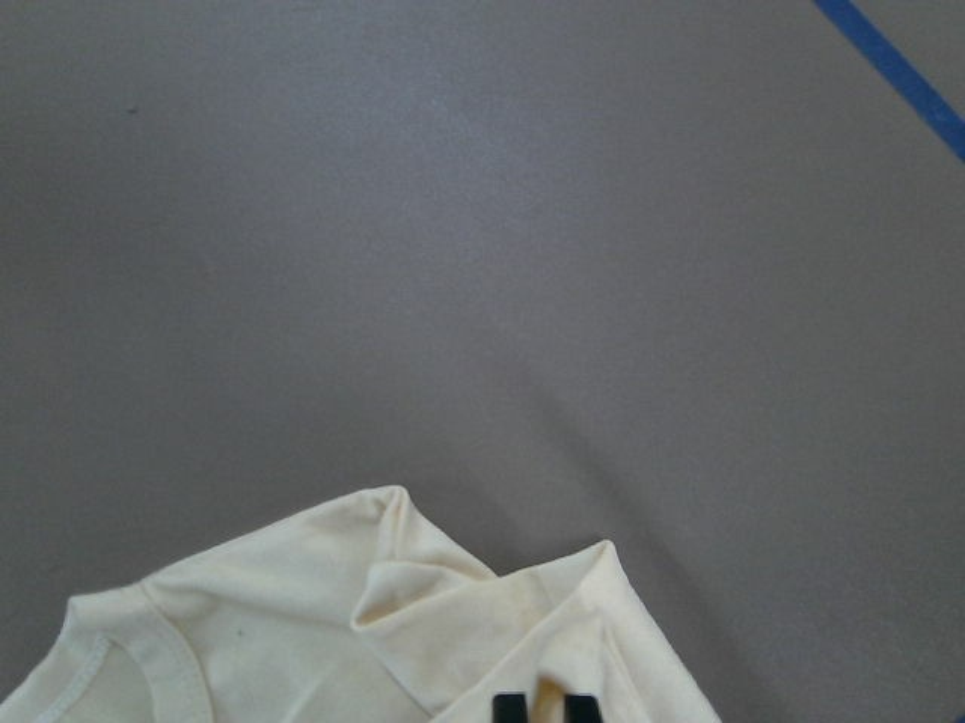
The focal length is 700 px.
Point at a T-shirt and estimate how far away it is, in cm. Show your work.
Position in the image: (343, 613)
Opposite edges: (68, 604), (643, 604)
Size in the image = 643 - 68 = 575 px
True size ≈ 17.4 cm
Distance from the camera = focal length · true size / size in the image = 700 · 17.4 / 575 = 21.2 cm
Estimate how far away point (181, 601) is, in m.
0.21
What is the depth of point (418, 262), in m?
0.23
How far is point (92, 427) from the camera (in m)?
0.23
